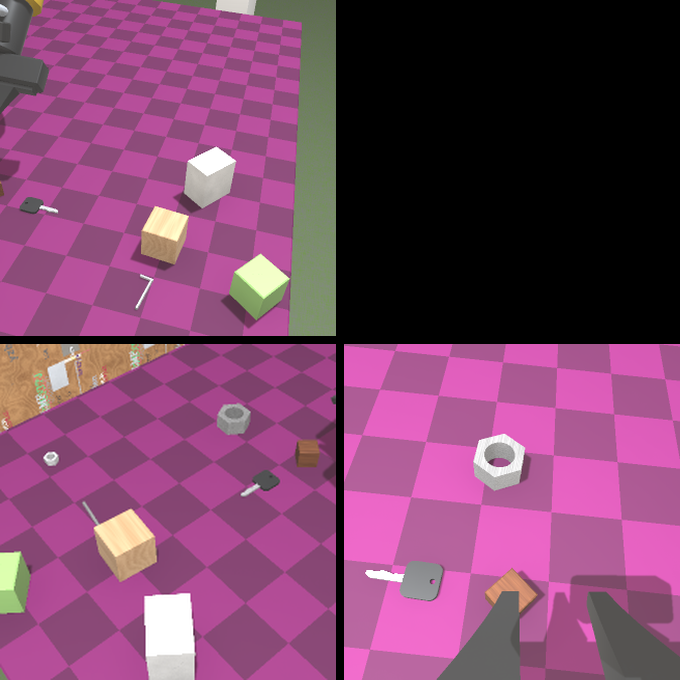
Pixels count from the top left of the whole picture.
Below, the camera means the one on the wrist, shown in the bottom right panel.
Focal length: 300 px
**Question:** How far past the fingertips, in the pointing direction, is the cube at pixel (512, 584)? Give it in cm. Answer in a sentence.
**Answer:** The forward offset of the cube at pixel (512, 584) from the gripper's fingertips along the tool axis is 7.0 cm.

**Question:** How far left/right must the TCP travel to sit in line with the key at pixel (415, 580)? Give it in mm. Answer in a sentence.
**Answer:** The horizontal offset in the image from the tool tip to the key at pixel (415, 580) is 84 mm to the left.

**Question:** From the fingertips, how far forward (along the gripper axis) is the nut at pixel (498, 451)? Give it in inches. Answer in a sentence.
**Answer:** The fingertips would come level with the nut at pixel (498, 451) after a forward move of 6.8 in.

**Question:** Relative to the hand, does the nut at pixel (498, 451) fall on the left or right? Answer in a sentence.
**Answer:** In the photo, the nut at pixel (498, 451) is found to the left of the gripper.

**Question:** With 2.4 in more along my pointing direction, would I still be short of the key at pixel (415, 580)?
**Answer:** yes

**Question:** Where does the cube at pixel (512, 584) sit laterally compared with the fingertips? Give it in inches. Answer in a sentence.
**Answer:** The left/right displacement of the cube at pixel (512, 584) relative to the tool tip is 0.6 in to the left.

